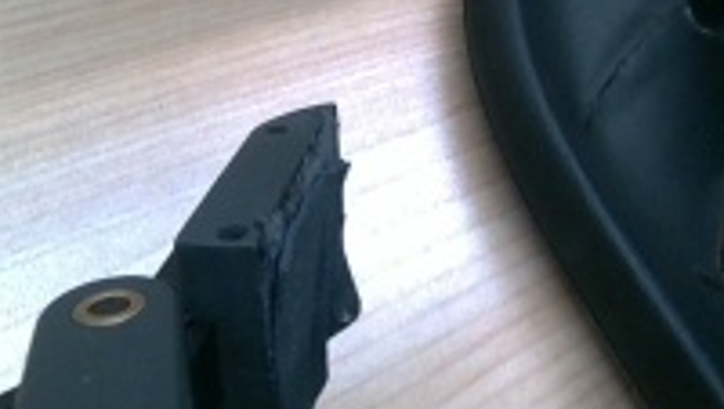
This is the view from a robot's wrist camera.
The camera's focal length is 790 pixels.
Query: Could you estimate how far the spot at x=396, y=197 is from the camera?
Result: That's 6.8 inches.
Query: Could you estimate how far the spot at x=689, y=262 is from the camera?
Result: That's 6.3 inches.
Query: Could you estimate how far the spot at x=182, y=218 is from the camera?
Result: That's 6.3 inches.
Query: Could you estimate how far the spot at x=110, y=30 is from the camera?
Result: That's 6.8 inches.
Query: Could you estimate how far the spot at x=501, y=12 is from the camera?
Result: That's 6.9 inches.
